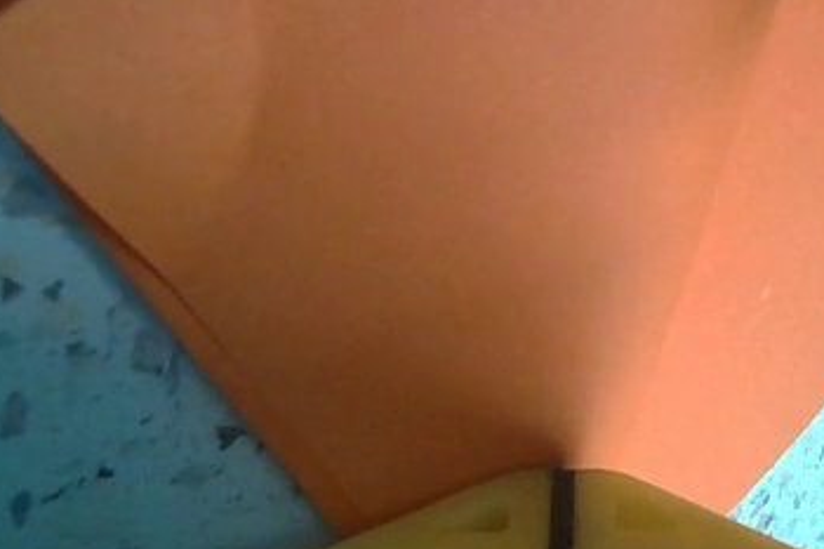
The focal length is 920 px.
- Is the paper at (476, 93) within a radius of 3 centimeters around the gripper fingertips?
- No.
